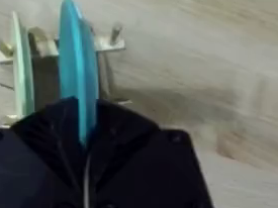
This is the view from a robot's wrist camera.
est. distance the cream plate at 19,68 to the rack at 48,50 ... 10 cm
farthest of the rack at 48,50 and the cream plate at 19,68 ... the rack
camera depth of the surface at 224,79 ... 39 cm
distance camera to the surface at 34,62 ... 35 cm
